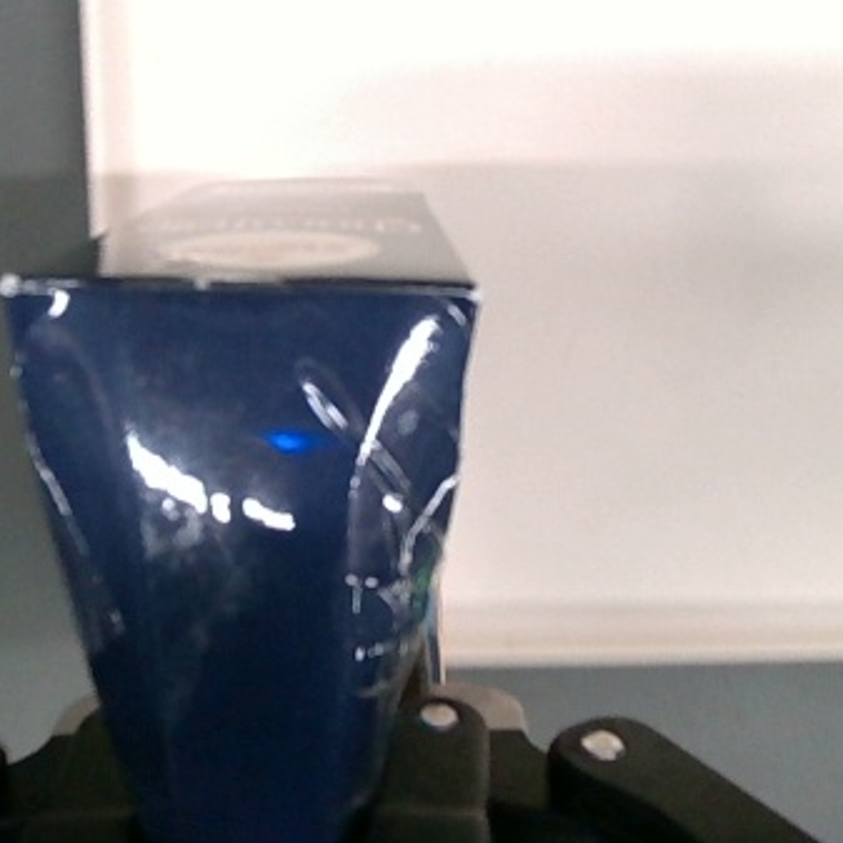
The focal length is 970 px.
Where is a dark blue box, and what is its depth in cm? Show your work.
Location: (241, 559)
Opposite edges: (64, 567), (459, 478)
Span in the image = √((459 - 64)² + (567 - 478)²) = 405 px
Actual span ≈ 3.6 cm
Distance = focal length × actual span / span in the image = 970 × 3.6 / 405 = 8.6 cm
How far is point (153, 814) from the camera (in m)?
0.09
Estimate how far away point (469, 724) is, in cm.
11.4
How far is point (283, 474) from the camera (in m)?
0.08
